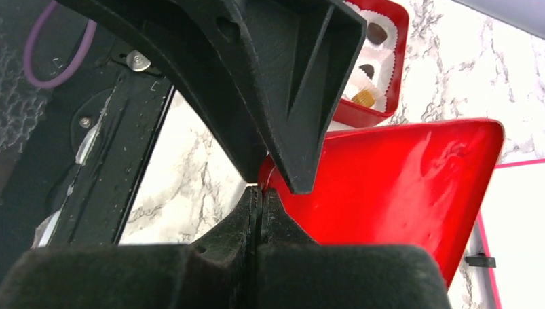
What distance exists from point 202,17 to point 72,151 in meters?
0.327

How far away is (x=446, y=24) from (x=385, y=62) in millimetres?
176

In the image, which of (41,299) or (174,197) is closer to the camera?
(41,299)

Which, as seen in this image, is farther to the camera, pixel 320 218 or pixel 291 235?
pixel 320 218

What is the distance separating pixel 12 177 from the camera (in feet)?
1.052

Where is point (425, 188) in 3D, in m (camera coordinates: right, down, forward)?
(0.100, 0.022, 0.190)

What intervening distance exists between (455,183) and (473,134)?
0.113 ft

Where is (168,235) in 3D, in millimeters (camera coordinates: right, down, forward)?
(-122, 95, 344)

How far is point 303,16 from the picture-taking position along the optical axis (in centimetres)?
11.6

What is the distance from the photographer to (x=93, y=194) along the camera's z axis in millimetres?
337

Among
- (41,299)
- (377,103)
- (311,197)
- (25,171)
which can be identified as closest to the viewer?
(41,299)

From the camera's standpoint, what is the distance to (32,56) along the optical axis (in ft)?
1.163

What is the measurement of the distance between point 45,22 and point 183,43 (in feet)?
1.191

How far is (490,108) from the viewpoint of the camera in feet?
1.624

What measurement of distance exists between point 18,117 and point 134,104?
0.123m

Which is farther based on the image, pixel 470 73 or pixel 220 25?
pixel 470 73

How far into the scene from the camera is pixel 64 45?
1.199ft

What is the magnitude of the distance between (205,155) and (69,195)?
0.157m

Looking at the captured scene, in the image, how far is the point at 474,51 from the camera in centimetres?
51.8

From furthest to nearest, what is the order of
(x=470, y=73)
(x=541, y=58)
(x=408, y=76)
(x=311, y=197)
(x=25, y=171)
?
(x=541, y=58) > (x=470, y=73) > (x=408, y=76) > (x=25, y=171) > (x=311, y=197)

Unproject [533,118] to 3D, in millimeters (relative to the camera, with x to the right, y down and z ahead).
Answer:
(463, -64, 512)

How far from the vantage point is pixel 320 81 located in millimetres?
131

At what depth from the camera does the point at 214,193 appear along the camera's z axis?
36.7 cm
